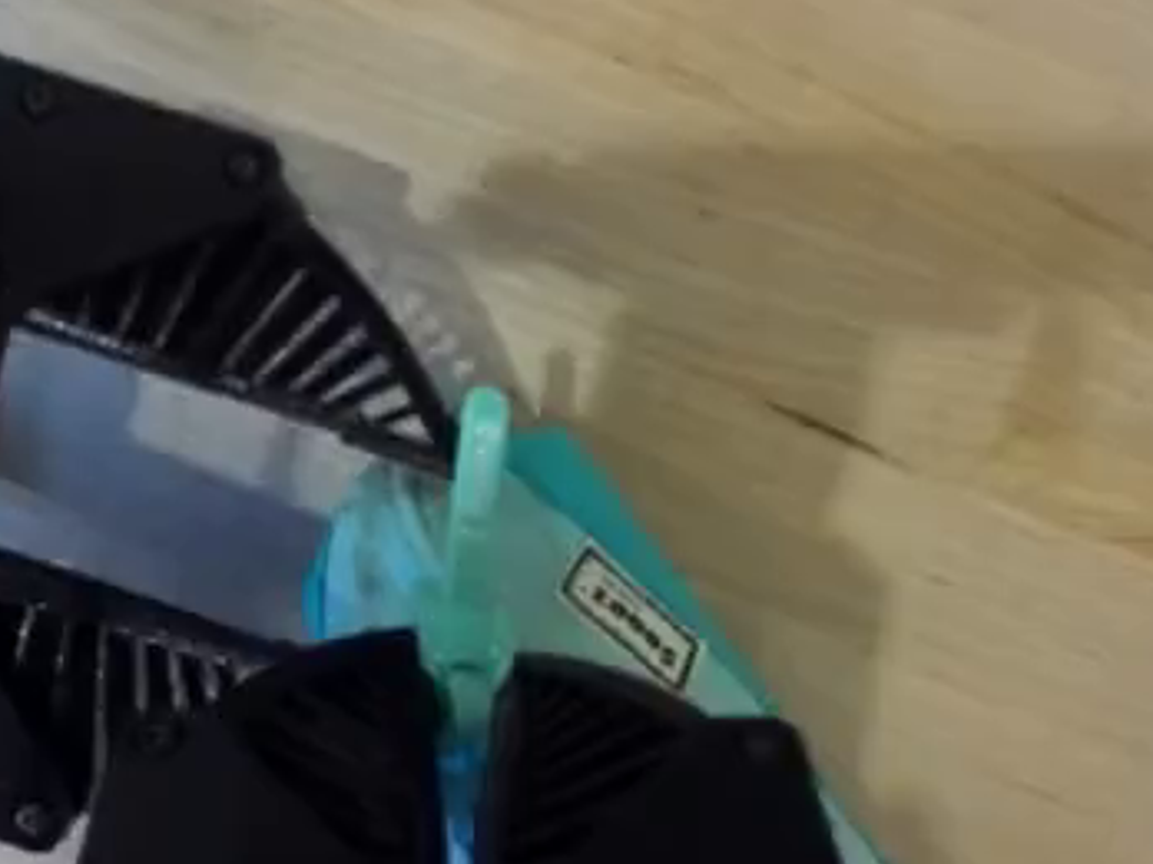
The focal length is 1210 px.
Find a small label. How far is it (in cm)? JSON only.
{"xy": [601, 590], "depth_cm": 22.8}
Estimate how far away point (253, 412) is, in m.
0.298
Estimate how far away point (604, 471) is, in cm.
28.5
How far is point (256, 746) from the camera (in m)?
0.166
